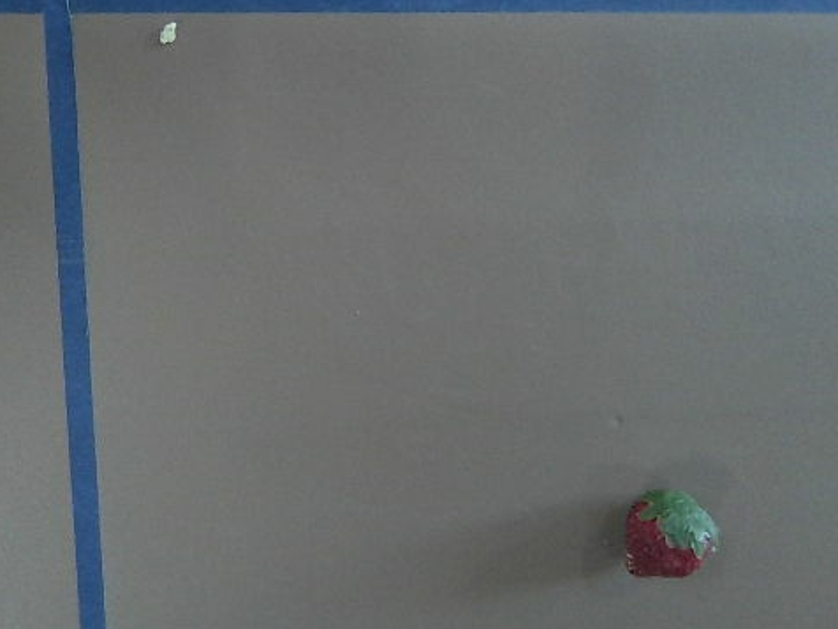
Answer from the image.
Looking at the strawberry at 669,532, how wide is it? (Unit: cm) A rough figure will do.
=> 3 cm
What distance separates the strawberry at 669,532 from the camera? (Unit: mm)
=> 299 mm
